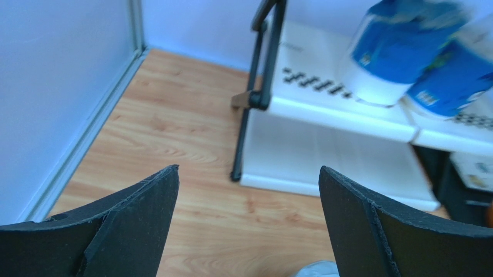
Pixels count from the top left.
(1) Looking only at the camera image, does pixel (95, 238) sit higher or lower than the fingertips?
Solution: lower
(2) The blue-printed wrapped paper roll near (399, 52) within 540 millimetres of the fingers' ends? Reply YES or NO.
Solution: YES
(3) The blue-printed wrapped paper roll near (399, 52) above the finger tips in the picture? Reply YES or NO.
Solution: YES
